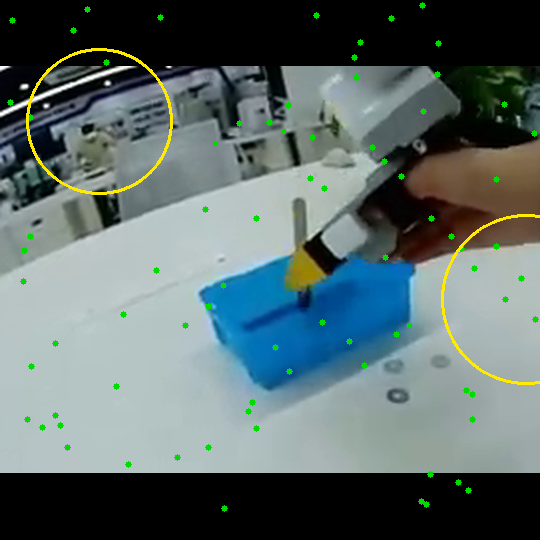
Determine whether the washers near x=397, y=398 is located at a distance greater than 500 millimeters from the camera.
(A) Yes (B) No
B
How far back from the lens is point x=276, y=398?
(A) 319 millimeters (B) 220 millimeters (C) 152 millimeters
A
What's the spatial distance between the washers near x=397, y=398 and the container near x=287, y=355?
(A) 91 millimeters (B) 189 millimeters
A
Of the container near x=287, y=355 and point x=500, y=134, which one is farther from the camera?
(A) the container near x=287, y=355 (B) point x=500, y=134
A
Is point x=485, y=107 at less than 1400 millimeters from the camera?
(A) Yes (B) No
A
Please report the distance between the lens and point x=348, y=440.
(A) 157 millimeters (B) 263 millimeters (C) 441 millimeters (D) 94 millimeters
B
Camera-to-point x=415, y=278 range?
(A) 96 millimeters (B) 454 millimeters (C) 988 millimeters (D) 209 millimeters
B
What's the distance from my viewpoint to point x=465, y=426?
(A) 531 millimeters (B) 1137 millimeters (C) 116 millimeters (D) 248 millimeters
D
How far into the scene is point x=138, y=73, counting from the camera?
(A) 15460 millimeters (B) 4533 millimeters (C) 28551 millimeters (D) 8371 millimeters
B
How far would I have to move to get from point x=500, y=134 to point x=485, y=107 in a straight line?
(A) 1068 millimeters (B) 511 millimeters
B
